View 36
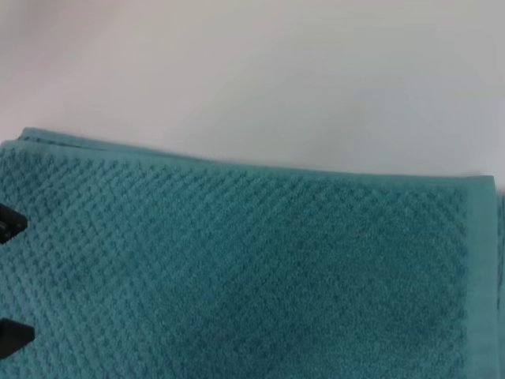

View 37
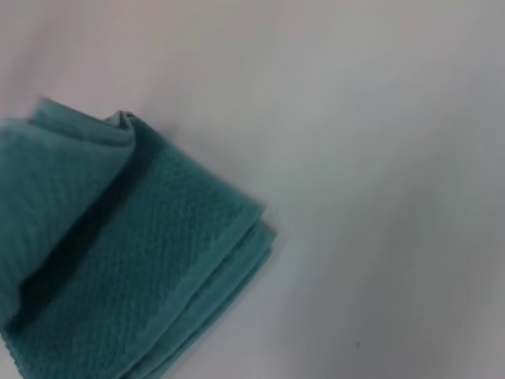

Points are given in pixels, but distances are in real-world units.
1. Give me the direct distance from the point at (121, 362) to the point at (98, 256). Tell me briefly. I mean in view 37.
About 2.9 centimeters apart.
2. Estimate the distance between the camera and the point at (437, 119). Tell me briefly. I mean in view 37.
Maybe 13.8 centimeters.
